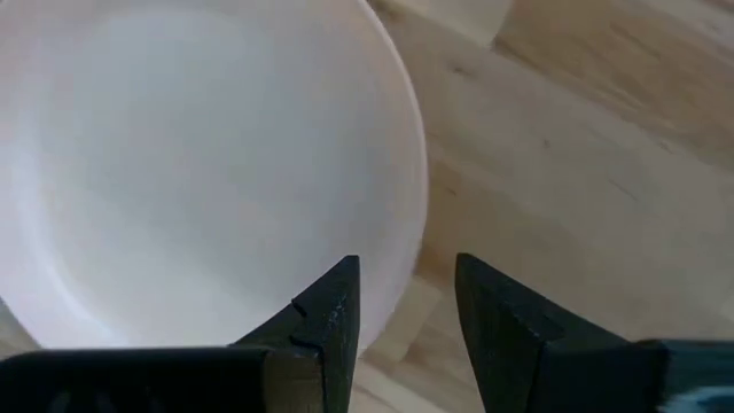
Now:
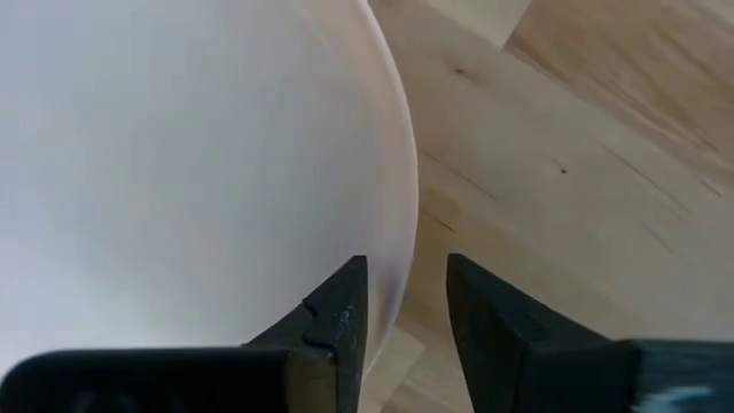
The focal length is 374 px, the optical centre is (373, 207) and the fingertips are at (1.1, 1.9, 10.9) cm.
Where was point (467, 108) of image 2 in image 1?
[464, 98]
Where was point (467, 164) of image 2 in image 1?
[467, 142]
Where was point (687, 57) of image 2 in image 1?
[640, 45]
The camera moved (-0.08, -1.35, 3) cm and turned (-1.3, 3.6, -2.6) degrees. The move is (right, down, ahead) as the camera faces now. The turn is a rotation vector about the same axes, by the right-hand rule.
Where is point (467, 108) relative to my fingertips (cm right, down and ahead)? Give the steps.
In image 1: (464, 98)
Lens distortion: small
Without the rotation = (464, 98) rotated by (1.3, -3.6, 2.6) degrees = (445, 94)
Shift in x = 445 − 467 = -22 px
Pixels from centre = 445 − 373 = 72 px
Depth = (focal length × move right − pixels from centre × move ahead) ÷ shift = (374 × (-0.08) − 72 × 3) ÷ (-22) = (-29.92 − 216) ÷ (-22) = -245.92 ÷ (-22) = 11.2 cm
Right of the camera = (x − centre x) × depth ÷ focal length = (467 − 373) × 11.2 ÷ 374 = 2.8 cm
Down from the camera = (y − centre y) × depth ÷ focal length = (108 − 207) × 11.2 ÷ 374 = -3.0 cm
From the fingertips = (right, down, depth) − fingertips = (2.8, -3.0, 11.2) − (1.1, 1.9, 10.9) = (1.7, -4.9, 0.3) cm
Between the fingers? no
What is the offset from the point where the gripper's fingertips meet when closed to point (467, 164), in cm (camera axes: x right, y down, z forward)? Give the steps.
In image 1: (467, 142)
Lens distortion: small
Without the rotation = (467, 142) rotated by (1.3, -3.6, 2.6) degrees = (446, 138)
Shift in y = 138 − 164 = -26 px
Pixels from centre = 138 − 207 = -69 px
Depth = (focal length × move down − pixels from centre × move ahead) ÷ shift = (374 × (-1.35) − (-69) × 3) ÷ (-26) = (-504.9 − (-207)) ÷ (-26) = -297.9 ÷ (-26) = 11.5 cm
Right of the camera = (x − centre x) × depth ÷ focal length = (467 − 373) × 11.5 ÷ 374 = 2.9 cm
Down from the camera = (y − centre y) × depth ÷ focal length = (164 − 207) × 11.5 ÷ 374 = -1.3 cm
From the fingertips = (right, down, depth) − fingertips = (2.9, -1.3, 11.5) − (1.1, 1.9, 10.9) = (1.8, -3.2, 0.6) cm
Between the fingers? no
